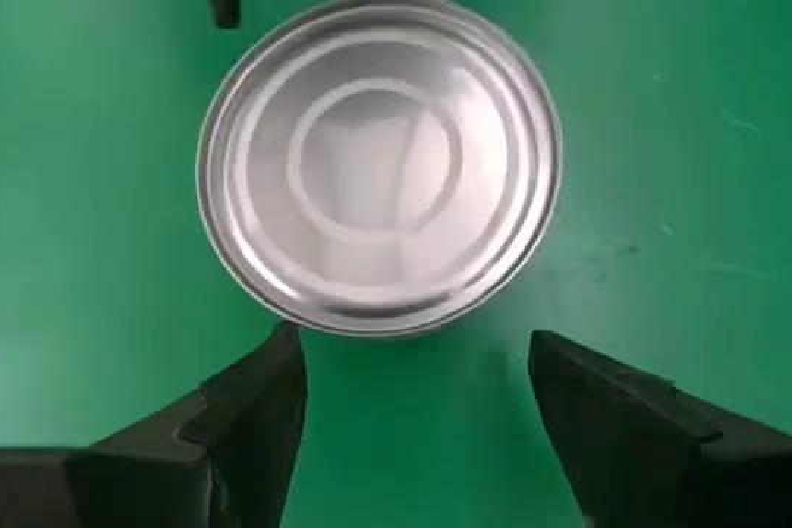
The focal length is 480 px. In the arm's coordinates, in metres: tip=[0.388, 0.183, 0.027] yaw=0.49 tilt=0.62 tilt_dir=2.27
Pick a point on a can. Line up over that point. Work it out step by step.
Can: at (379, 160)
Going straight down, the gripper lands at: (426, 354)
Offset right in the image: about -0.008 m
Offset up in the image: about 0.040 m
Image right, in the arm's axes = (cos(yaw), sin(yaw)) = (cos(0.49), sin(0.49)) = (0.882, 0.471)
Image up, in the arm's axes = (-sin(yaw), cos(yaw)) = (-0.471, 0.882)
Move = offset right * image right + offset up * image up = -0.008 * (0.882, 0.471) + 0.040 * (-0.471, 0.882) = (-0.026, 0.032) m
Goal = tip + move = (0.388, 0.183) + (-0.026, 0.032) = (0.362, 0.215) m
Distance to move = sqrt((-0.026)^2 + 0.032^2) = 0.041 m
Lined up before the move (within 0.02 m)? 0.041 >= 0.02, so no
